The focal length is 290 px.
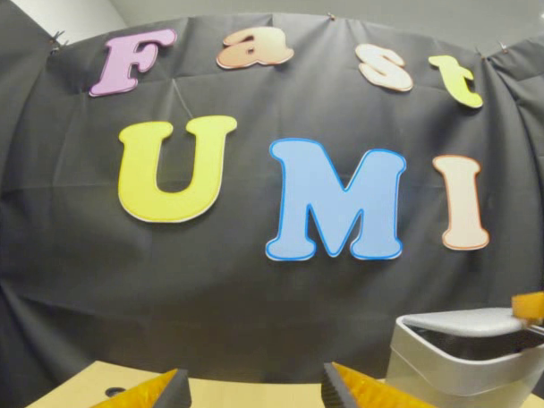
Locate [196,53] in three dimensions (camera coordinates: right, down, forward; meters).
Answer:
(-0.213, -0.530, 0.741)

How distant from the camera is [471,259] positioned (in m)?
0.59

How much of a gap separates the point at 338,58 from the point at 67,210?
912 millimetres

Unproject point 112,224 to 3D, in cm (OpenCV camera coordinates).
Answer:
(-40.4, 4.7, 64.6)

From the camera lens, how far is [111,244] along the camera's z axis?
0.64 meters

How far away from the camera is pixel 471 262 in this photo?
588mm

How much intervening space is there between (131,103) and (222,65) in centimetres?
28.2

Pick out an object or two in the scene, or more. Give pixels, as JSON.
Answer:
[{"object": "garbage bin", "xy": [467, 361]}]

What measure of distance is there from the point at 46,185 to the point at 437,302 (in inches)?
45.17

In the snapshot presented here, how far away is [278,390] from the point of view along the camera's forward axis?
577 millimetres

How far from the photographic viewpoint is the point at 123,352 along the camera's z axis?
1.963 feet

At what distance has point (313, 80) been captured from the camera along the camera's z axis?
71.9 centimetres

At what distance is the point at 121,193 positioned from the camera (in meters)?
0.65

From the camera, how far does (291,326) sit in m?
0.62

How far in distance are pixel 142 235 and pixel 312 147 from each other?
1.563ft
